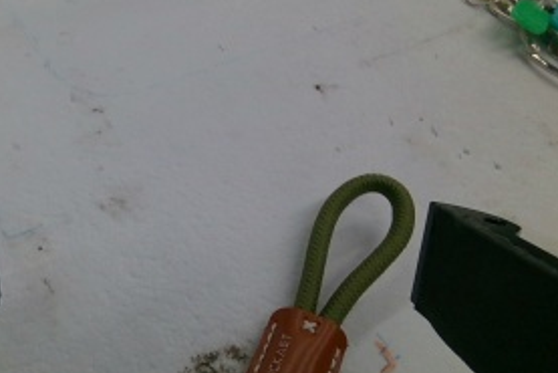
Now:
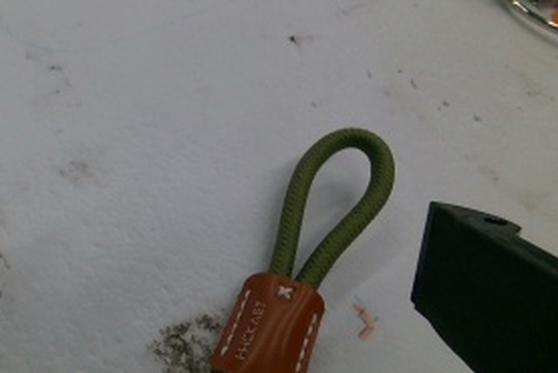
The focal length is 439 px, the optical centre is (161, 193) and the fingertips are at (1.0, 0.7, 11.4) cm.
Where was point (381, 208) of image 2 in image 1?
[402, 250]
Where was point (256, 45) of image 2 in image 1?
[284, 93]
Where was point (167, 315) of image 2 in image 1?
[198, 344]
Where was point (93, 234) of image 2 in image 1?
[130, 265]
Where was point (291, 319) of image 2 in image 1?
[315, 352]
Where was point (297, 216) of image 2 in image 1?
[321, 255]
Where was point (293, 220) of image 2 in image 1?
[317, 259]
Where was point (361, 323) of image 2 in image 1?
[383, 360]
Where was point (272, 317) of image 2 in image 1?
[298, 349]
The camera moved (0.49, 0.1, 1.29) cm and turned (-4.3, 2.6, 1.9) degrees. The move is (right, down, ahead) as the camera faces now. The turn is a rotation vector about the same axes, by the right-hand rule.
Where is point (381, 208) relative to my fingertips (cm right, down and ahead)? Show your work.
Same point in image 1: (402, 250)
Lens distortion: small
With the camera's turn undone = (402, 250) rotated by (4.3, -2.6, -1.9) degrees = (376, 208)
Parallax in x = 376 - 381 = -5 px, too small to triangulate
Depth ≈ 14.9 cm
Right of the camera = (x - centre x) × depth / focal length = (381 - 161) × 14.9 / 439 = 7.5 cm
Down from the camera = (y - centre y) × depth / focal length = (208 - 193) × 14.9 / 439 = 0.5 cm
From the fingertips = (right, down, depth) - fingertips = (7.5, 0.5, 14.9) - (1.0, 0.7, 11.4) = (6.5, -0.2, 3.5) cm
Between the fingers? no
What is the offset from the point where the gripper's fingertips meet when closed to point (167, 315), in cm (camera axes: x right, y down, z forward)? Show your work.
Same point in image 1: (198, 344)
Lens distortion: small
With the camera's turn undone = (198, 344) rotated by (4.3, -2.6, -1.9) degrees = (182, 307)
Parallax in x = 182 - 167 = 15 px
Pixels from centre = 182 - 161 = 21 px
Depth = (focal length × move right - pixels from centre × move ahead) / parallax = (439 × 0.49 - 21 × 1.29) / 15 = (215.11 - 27.09) / 15 = 188.02 / 15 = 12.5 cm
Right of the camera = (x - centre x) × depth / focal length = (167 - 161) × 12.5 / 439 = 0.2 cm
Down from the camera = (y - centre y) × depth / focal length = (315 - 193) × 12.5 / 439 = 3.5 cm
From the fingertips = (right, down, depth) - fingertips = (0.2, 3.5, 12.5) - (1.0, 0.7, 11.4) = (-0.8, 2.8, 1.1) cm
Between the fingers? no
